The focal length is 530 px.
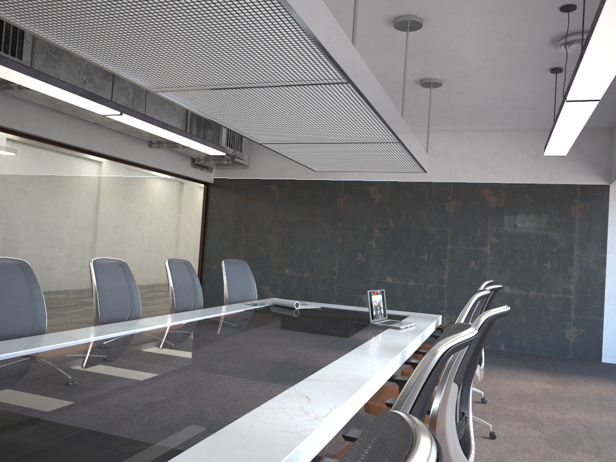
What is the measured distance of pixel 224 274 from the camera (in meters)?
5.73

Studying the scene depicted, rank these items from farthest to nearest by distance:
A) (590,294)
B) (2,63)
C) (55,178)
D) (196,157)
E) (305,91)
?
(196,157), (590,294), (55,178), (2,63), (305,91)

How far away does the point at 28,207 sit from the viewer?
6220 mm

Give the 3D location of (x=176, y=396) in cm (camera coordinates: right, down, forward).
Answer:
(-50, 63, 202)

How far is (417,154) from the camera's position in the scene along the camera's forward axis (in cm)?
535

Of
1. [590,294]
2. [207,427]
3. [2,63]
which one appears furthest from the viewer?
[590,294]

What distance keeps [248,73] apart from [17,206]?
4.28 meters

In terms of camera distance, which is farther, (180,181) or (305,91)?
(180,181)

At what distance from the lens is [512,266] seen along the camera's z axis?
807 cm

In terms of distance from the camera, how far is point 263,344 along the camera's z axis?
3185mm

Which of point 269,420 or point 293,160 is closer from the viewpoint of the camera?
point 269,420

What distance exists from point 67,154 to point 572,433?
6.27 m

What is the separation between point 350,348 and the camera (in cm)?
327

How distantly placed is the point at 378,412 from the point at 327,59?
6.52 feet

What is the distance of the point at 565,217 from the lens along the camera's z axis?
7.86 m

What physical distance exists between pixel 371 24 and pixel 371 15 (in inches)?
7.6

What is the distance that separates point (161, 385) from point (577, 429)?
3.71 metres

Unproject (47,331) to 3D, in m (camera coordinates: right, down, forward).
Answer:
(-3.21, 1.24, 6.57)

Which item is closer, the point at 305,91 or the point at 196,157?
the point at 305,91

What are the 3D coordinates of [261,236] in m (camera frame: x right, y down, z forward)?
(-0.82, 0.09, 9.50)

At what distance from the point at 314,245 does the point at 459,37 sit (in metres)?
4.91

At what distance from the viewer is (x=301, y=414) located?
6.20ft

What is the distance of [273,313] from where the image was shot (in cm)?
475
